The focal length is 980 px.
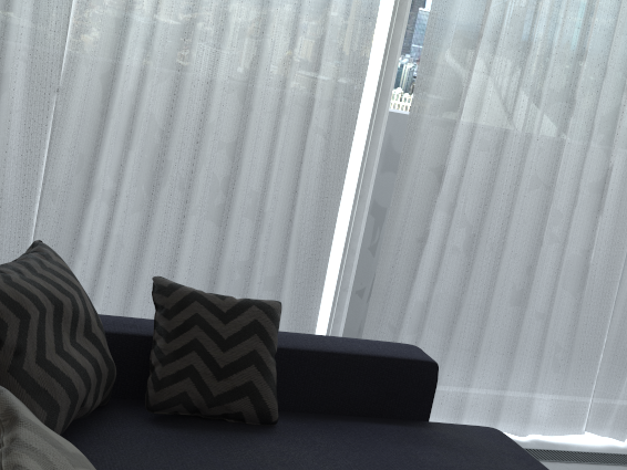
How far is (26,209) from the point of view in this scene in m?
3.33

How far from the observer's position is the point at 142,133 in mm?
3446

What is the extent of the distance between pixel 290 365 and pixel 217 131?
946 millimetres

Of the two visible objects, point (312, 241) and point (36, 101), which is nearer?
point (36, 101)

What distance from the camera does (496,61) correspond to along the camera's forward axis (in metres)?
3.80

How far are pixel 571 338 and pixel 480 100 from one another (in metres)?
1.10

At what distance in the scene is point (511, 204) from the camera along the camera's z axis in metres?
3.91

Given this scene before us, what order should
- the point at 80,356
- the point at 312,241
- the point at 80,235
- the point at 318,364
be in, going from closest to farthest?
1. the point at 80,356
2. the point at 318,364
3. the point at 80,235
4. the point at 312,241

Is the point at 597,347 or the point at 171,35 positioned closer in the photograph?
the point at 171,35

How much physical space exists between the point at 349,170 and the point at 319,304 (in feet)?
1.75

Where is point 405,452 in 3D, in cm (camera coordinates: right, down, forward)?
(27, 63, 292)

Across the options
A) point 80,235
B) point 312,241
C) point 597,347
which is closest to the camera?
point 80,235

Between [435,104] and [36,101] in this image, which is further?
[435,104]

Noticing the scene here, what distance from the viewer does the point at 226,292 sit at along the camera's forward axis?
3.69 m

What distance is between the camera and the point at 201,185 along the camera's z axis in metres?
3.55

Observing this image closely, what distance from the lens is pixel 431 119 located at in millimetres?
3759

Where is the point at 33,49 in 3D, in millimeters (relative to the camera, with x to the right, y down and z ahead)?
(-936, -622, 3197)

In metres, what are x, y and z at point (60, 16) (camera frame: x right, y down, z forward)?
(-0.85, -0.74, 3.21)

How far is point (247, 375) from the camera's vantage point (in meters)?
2.85

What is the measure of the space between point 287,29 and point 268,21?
91 mm

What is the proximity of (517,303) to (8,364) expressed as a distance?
2.31 metres

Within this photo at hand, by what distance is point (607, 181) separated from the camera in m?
4.00

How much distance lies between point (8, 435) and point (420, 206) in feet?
7.69
